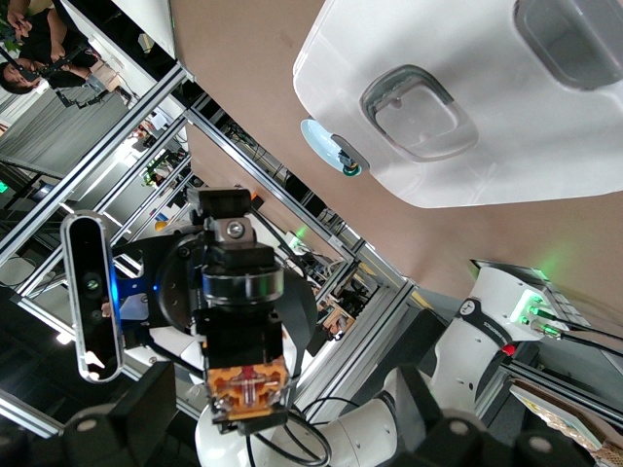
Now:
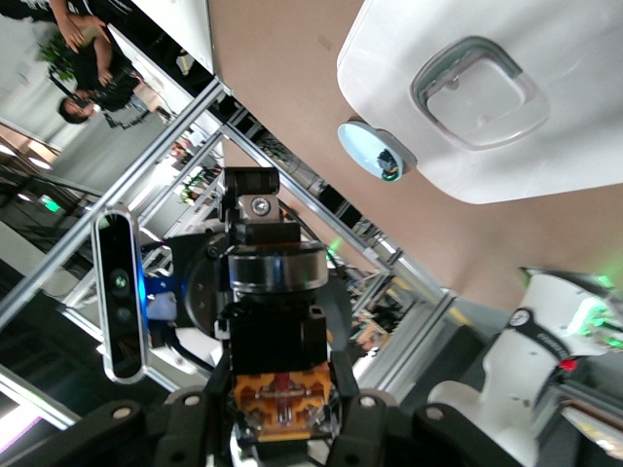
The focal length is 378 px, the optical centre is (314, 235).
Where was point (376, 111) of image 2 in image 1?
[330, 118]
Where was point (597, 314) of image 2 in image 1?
[534, 304]
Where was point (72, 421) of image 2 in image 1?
[29, 416]
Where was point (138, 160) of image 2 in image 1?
[98, 144]
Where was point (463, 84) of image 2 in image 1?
[405, 104]
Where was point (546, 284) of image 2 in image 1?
[492, 276]
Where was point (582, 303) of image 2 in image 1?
[523, 293]
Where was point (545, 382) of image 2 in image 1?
[488, 366]
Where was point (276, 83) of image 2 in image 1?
[240, 73]
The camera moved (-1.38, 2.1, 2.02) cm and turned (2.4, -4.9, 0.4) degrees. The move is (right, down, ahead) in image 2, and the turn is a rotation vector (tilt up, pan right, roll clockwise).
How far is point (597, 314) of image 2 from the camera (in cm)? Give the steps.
In image 1: (534, 304)
Lens distortion: small
Without the rotation = (534, 304) rotated by (-2.4, 4.9, -0.4) degrees = (582, 323)
Disparity in x = 582 - 597 = -15 px
Pixels from centre = 582 - 314 = 268 px
Depth = (focal length * move right - pixels from centre * move ahead) / disparity = (378 * (-1.38) - 268 * 2.02) / (-15) = (-521.64 - 541.36) / (-15) = -1063 / (-15) = 70.9 cm
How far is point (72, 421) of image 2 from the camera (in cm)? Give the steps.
In image 1: (29, 416)
Lens distortion: small
Without the rotation = (29, 416) rotated by (-2.4, 4.9, -0.4) degrees = (73, 426)
Disparity in y = 426 - 421 = 5 px, too small to triangulate
Estimated depth: about 115.4 cm
